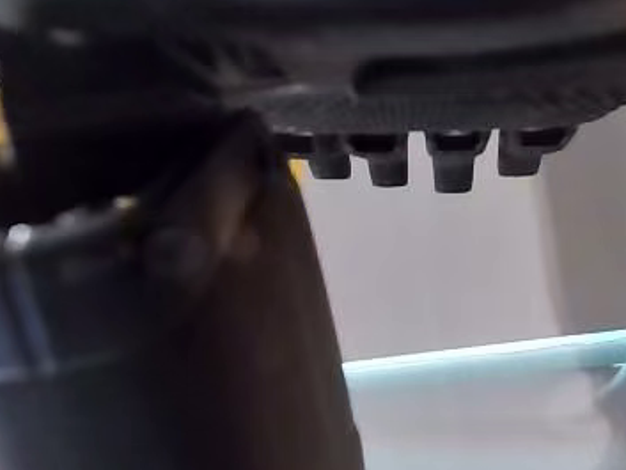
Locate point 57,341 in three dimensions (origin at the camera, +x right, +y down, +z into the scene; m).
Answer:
(-0.023, 0.010, 0.052)

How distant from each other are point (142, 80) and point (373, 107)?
0.027 meters

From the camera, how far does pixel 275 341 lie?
65 mm

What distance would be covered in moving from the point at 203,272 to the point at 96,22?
29 millimetres

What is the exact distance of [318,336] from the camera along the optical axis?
0.241 ft

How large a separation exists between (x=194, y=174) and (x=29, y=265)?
17mm

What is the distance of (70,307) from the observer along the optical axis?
5.1 centimetres

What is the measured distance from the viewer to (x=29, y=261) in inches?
1.99

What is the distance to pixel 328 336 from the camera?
0.077m

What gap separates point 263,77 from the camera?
6.0cm

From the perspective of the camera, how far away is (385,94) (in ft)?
0.207

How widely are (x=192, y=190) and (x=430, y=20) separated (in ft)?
0.098

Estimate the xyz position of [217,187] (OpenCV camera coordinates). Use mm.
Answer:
(-10, -5, 59)

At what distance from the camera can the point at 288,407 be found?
6.7 cm

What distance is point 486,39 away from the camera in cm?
5.3

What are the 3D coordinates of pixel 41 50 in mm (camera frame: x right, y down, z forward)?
(-30, -20, 62)
